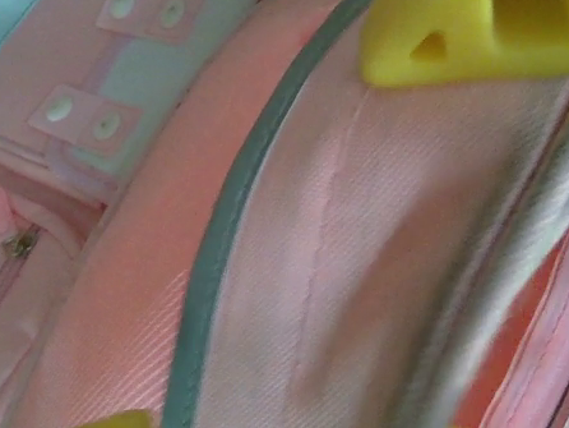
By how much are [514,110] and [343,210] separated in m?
0.029

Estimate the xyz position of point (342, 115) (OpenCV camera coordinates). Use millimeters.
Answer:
(10, -17, 88)

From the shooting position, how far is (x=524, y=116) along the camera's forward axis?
0.074 meters

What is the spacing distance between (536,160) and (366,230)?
26 mm

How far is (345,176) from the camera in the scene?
0.287ft

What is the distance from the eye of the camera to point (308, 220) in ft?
0.286

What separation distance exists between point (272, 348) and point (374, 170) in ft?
0.111

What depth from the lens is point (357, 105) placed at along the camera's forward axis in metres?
0.087

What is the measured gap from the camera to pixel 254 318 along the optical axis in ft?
0.274

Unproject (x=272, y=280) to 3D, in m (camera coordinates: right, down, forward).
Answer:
(-0.002, 0.011, 0.085)

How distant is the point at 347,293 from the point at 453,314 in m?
0.018

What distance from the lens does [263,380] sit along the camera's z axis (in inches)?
3.23

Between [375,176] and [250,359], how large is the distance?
3.7 centimetres

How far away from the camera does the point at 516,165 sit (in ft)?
0.237

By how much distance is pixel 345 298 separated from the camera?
82 millimetres

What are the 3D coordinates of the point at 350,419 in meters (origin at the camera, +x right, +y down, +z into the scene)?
(0.010, 0.031, 0.075)

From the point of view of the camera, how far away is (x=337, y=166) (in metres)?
0.088

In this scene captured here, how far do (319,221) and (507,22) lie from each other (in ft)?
0.129
